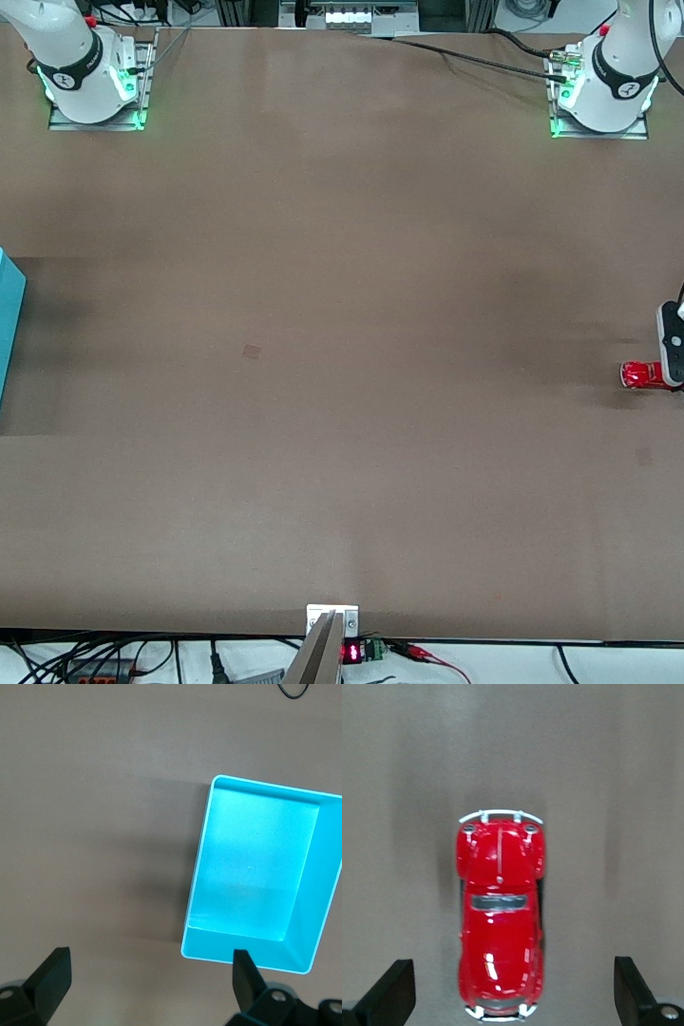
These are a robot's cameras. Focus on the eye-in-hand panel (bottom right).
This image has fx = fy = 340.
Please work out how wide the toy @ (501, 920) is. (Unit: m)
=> About 0.040 m, judging by the image.
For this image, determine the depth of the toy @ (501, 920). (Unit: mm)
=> Around 162 mm.
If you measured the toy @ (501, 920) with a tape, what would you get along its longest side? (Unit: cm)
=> Best guess, 11.3 cm.
